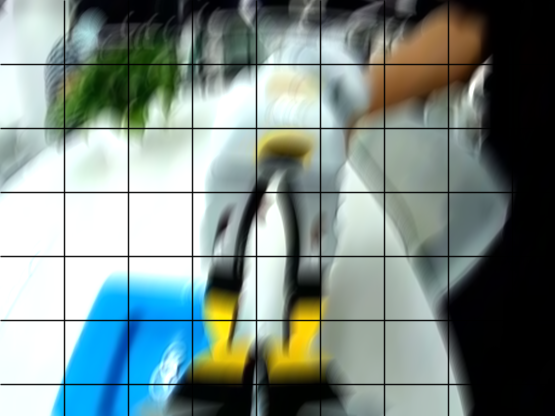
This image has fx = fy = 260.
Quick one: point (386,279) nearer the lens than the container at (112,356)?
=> no
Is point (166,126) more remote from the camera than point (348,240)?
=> yes
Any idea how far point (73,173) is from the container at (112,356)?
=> My estimate is 24 inches.
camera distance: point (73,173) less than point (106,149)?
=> yes
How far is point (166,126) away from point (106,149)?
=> Just about 9 inches.
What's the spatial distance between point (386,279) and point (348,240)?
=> Somewhere around 3 inches.
